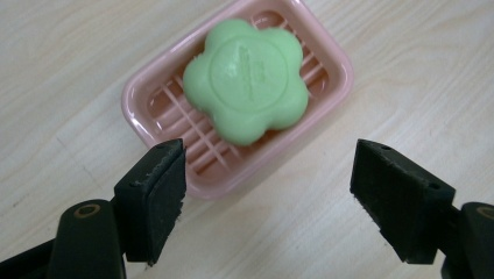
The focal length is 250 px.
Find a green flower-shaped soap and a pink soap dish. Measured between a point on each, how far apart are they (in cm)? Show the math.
Green flower-shaped soap: pixel (244, 85), depth ~ 12.3 cm
Pink soap dish: pixel (163, 119), depth ~ 15.6 cm
Gap in the image plane ~ 5.2 cm
Depth gap = 15.6 - 12.3 = 3.3 cm
Straight-line distance = sqrt(gap in the image plane**2 + depth gap**2) = sqrt(5.2**2 + 3.3**2) = 6.2 cm
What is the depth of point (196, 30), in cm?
14.5
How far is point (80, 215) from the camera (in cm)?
6.3
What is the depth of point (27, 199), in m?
0.163
